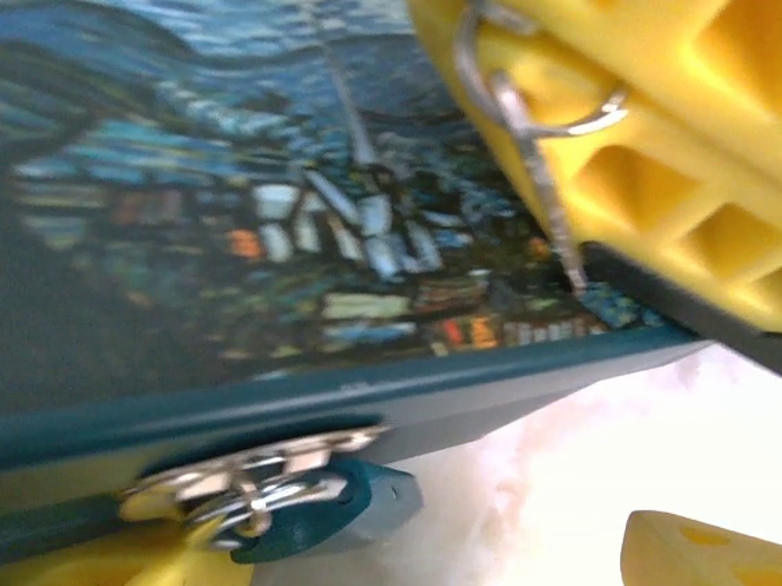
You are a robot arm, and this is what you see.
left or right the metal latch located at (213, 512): Left
